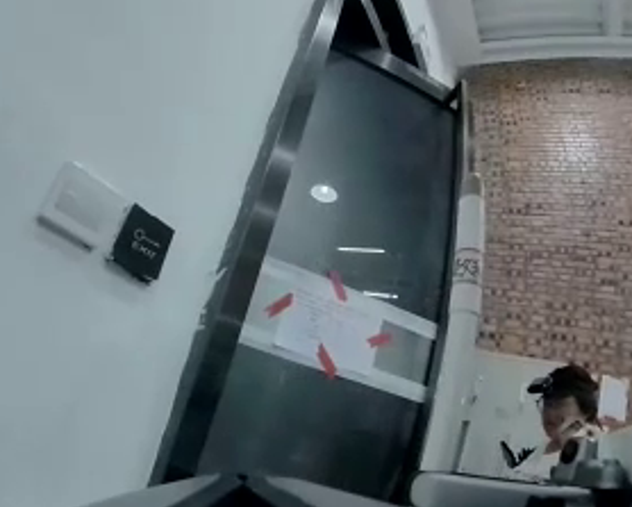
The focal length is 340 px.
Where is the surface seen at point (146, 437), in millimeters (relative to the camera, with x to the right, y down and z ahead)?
(-271, 301, 460)

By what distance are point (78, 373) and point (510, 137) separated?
456.2 centimetres

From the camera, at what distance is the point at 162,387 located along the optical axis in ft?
1.645

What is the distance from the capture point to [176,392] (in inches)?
20.70

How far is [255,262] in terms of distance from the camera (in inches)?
26.45

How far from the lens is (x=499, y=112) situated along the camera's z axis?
4052 millimetres

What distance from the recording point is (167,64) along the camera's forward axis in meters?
0.541

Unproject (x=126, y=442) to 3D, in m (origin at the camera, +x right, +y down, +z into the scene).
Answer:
(-0.291, 0.293, 0.426)

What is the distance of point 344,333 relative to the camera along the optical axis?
879mm

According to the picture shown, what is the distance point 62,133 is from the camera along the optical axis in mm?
376

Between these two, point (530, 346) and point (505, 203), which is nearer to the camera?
point (530, 346)

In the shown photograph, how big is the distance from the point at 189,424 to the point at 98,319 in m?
0.249

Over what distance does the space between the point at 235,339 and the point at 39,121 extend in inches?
18.79

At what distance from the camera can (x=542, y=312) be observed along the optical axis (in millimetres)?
2888

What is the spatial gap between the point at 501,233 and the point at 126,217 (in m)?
3.646

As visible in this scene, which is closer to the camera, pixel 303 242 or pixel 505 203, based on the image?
pixel 303 242

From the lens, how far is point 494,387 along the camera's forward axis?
8.570 feet

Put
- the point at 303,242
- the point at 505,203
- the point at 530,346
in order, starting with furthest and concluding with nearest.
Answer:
the point at 505,203 → the point at 530,346 → the point at 303,242

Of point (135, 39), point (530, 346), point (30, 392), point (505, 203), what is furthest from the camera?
point (505, 203)

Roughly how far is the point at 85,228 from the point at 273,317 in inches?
18.53

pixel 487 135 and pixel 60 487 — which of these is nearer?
pixel 60 487

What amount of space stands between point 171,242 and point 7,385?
0.333 m

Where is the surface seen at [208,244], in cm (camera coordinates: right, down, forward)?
(-19.7, -2.1, 61.4)
